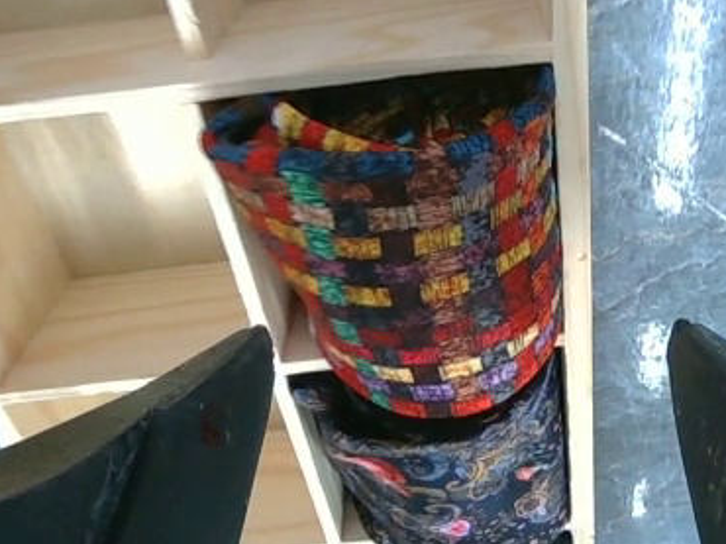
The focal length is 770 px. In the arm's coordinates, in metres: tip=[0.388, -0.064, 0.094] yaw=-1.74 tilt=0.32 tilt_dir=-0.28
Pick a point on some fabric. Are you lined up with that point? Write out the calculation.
Fabric: pixel (399, 197)
Spot straight below the gripper: (469, 326)
Error right in the picture ≈ -0.012 m
Error up in the picture ≈ 0.031 m
Picture right, in the arm's axes = (cos(yaw), sin(yaw)) = (cos(-1.74), sin(-1.74)) = (-0.168, -0.986)
Picture up, in the arm's axes = (-sin(yaw), cos(yaw)) = (0.986, -0.168)
Move = error right × picture right + error up × picture up = -0.012 × (-0.168, -0.986) + 0.031 × (0.986, -0.168) = (0.033, 0.007) m
Goal = tip + move = (0.388, -0.064) + (0.033, 0.007) = (0.421, -0.057) m
Length of the move = √(0.033² + 0.007²) = 0.034 m
Lined up (within 0.02 m)? 0.034 ≥ 0.02, so no
